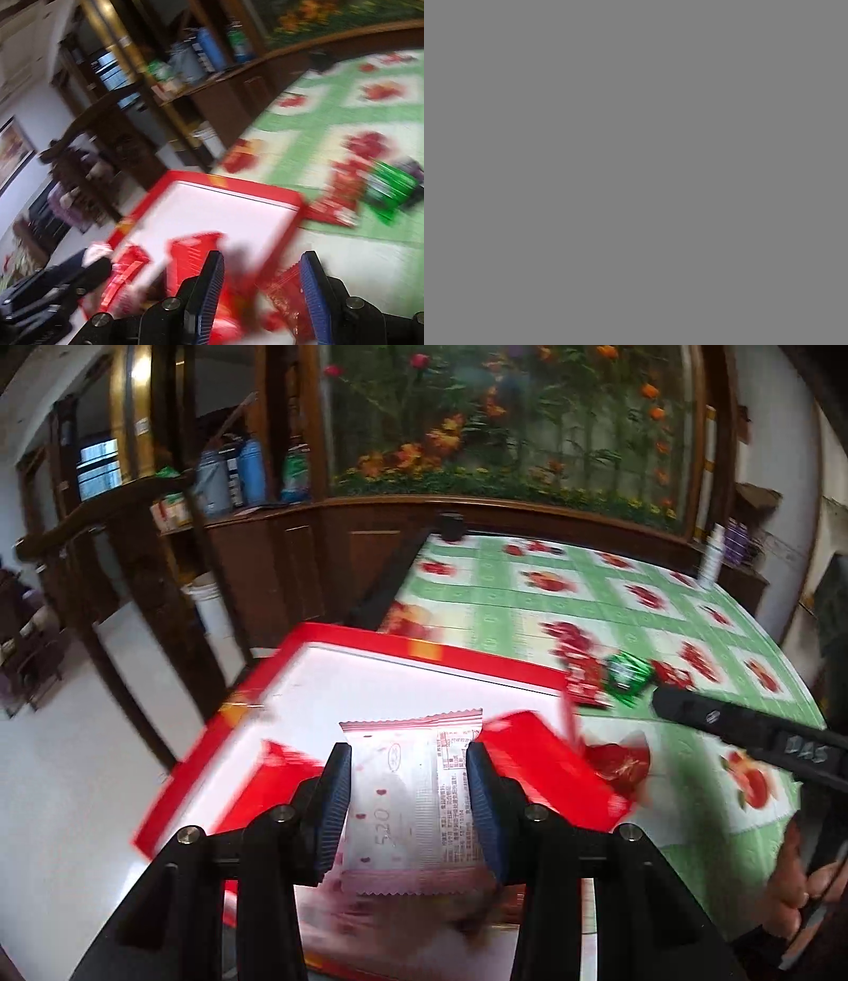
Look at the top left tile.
From the camera, how far is the surface at x=401, y=136?

I'd estimate 234 mm.

Distance of the dark packet at x=419, y=178 from the lens?

It's roughly 162 mm from the lens.

I want to know how far the green packet at x=389, y=188 is from the camera.

167 mm from the camera.

Would you say the surface at x=81, y=52 lies more than 7000 mm from where the camera is? True or false?

false

Who's closer to the camera, the surface at x=84, y=33 or the surface at x=312, y=99?

Should be the surface at x=312, y=99.

Say how far the green packet at x=389, y=188 is from the dark packet at x=419, y=178.

Looks like 37 mm.

Using depth, how far is the surface at x=237, y=111 from the surface at x=84, y=33?

Estimated: 3013 mm.

